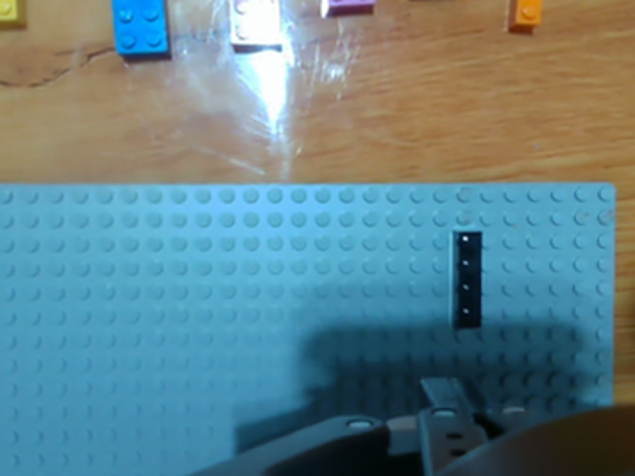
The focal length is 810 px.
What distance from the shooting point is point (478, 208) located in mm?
274

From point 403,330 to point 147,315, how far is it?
8.7 cm

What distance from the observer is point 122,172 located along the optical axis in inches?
10.66

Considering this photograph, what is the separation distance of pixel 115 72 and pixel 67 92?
1.7 cm

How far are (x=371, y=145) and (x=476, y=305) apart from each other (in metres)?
0.06

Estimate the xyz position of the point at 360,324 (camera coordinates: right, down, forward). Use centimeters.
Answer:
(1.5, 3.0, 27.5)

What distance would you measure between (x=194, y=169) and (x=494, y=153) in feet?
0.34

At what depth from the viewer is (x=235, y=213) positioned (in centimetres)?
27.1

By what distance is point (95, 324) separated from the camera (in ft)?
0.89

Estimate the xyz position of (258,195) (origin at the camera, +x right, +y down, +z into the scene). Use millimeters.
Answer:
(-20, -14, 271)

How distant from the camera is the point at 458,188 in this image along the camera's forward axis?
0.898 feet

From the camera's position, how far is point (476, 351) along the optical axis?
0.28 m

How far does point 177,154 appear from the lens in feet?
0.89

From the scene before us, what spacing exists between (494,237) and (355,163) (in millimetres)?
54

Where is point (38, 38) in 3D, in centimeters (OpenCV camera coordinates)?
(-9.2, -6.5, 26.6)

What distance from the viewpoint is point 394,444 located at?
0.14 metres

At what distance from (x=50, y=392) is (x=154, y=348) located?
3.7cm

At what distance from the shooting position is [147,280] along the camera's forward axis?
271 mm
